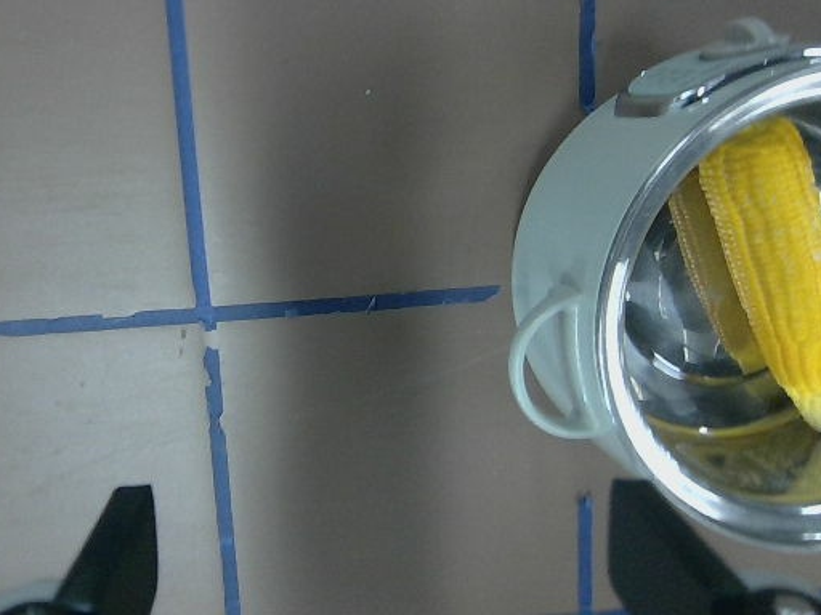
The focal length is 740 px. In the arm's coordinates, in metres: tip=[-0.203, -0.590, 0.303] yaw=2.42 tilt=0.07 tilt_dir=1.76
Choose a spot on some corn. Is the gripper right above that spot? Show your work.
Corn: pixel (757, 183)
Where the gripper would land: (311, 254)
Gap right in the picture ≈ 0.220 m
Gap up in the picture ≈ 0.047 m
Picture right, in the arm's axes = (cos(yaw), sin(yaw)) = (cos(2.42), sin(2.42)) = (-0.751, 0.661)
Picture up, in the arm's axes = (-sin(yaw), cos(yaw)) = (-0.661, -0.751)
Move = gap right × picture right + gap up × picture up = 0.220 × (-0.751, 0.661) + 0.047 × (-0.661, -0.751) = (-0.196, 0.110) m
Goal = tip + move = (-0.203, -0.590) + (-0.196, 0.110) = (-0.399, -0.480) m
Distance to move = √((-0.196)² + 0.110²) = 0.225 m
Lined up (within 0.02 m)? 0.225 ≥ 0.02, so no
